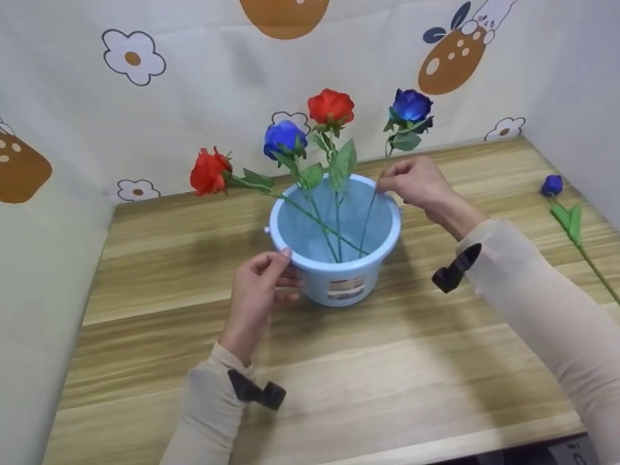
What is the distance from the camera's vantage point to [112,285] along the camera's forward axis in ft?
2.136

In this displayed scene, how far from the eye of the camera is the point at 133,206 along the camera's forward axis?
2.550 ft

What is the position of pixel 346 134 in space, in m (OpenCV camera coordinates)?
(0.075, -0.202, 0.697)

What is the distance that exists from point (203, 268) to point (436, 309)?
43.5 centimetres

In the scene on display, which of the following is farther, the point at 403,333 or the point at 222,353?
the point at 403,333

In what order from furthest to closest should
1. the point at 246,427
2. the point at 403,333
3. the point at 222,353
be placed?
the point at 403,333 → the point at 246,427 → the point at 222,353

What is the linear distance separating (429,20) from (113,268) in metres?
0.726

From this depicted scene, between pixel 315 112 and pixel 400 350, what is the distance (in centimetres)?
40.7

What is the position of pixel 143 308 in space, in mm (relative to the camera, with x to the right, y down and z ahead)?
(-303, 138, 613)

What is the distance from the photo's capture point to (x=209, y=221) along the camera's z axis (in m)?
0.730

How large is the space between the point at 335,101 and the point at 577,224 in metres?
0.504

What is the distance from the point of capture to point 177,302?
616 millimetres

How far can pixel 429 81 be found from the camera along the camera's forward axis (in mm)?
634

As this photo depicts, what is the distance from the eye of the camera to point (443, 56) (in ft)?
1.978

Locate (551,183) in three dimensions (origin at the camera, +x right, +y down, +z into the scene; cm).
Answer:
(48.9, -10.0, 68.5)

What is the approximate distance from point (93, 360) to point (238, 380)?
314 mm

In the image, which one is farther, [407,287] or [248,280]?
[407,287]

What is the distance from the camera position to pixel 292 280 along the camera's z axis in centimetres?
48.9

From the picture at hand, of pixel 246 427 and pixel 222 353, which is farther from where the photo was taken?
pixel 246 427

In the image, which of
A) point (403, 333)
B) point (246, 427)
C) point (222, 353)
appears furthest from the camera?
point (403, 333)

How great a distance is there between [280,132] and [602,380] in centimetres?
49.5

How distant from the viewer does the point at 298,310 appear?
0.585 meters

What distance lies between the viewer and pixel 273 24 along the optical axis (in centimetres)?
50.7
